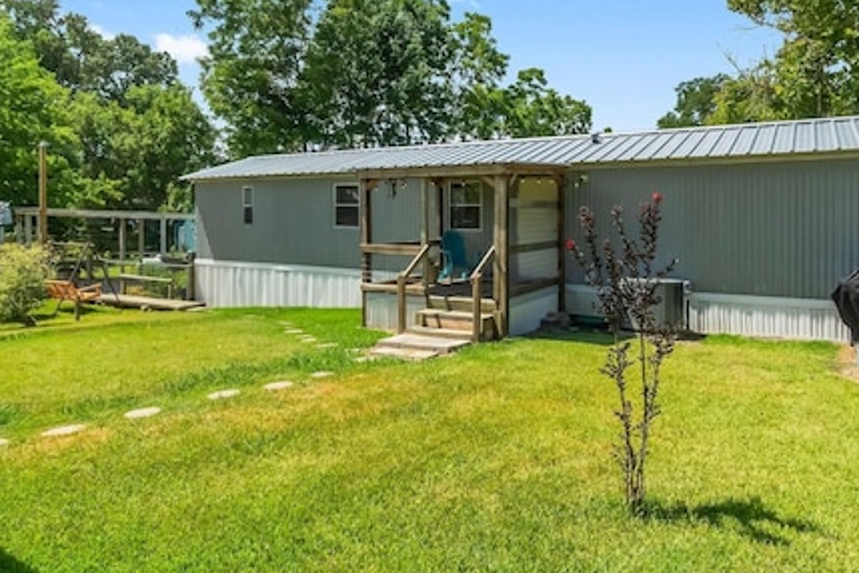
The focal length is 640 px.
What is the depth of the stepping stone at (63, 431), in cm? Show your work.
Endpoints: (41, 434), (85, 427)
Physical size ≈ 36.4 cm
Size in pixels = √((85 - 41)² + (434 - 427)²) = 45 px
Distance from the camera = focal length × physical size / size in pixels = 640 × 36.4 / 45 = 517.7 cm
